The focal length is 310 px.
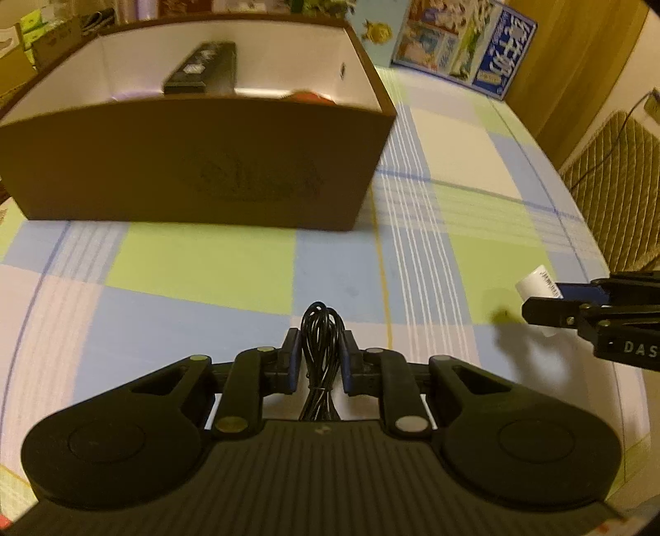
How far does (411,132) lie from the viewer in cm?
37.9

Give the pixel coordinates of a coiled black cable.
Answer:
[321,330]

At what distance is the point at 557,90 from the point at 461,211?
28.99 inches

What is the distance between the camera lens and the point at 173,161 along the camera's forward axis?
0.182 m

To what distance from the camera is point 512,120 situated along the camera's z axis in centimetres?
50.8

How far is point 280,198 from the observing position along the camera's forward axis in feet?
0.733

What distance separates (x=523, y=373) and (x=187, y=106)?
318 millimetres

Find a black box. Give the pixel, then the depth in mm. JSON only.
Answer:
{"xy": [204, 68], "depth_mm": 245}

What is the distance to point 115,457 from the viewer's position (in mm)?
41

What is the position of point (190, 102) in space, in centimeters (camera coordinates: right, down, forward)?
(-7.5, -9.1, 14.7)

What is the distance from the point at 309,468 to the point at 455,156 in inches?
16.07

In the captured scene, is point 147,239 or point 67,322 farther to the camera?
point 147,239

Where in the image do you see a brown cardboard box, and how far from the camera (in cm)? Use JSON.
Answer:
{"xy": [198, 165], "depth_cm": 18.9}

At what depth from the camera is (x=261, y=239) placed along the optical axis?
0.243 metres

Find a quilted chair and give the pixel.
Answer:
(615, 173)

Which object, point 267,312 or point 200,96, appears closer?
point 200,96

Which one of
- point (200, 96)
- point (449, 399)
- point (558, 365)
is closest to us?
point (449, 399)

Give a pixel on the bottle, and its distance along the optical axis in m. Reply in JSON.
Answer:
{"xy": [536, 283], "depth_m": 0.169}

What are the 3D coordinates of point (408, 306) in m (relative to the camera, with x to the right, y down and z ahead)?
(0.067, 0.035, 0.231)

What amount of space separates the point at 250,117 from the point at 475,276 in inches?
9.06

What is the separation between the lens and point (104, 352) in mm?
168

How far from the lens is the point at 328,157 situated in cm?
19.2
